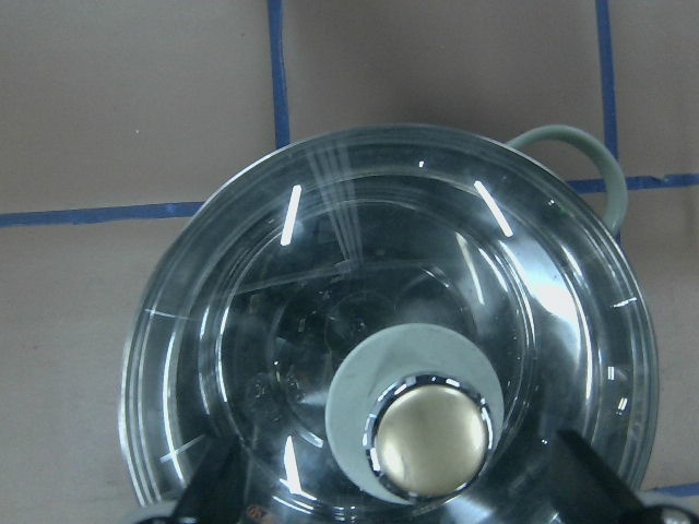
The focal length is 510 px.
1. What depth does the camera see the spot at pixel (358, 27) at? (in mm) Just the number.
354
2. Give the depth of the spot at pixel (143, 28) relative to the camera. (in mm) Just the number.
343
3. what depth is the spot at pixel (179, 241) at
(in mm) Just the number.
223
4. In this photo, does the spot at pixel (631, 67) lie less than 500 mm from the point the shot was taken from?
Yes.
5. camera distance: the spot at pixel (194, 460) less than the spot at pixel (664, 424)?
Yes.
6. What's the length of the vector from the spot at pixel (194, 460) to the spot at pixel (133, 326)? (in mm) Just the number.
68
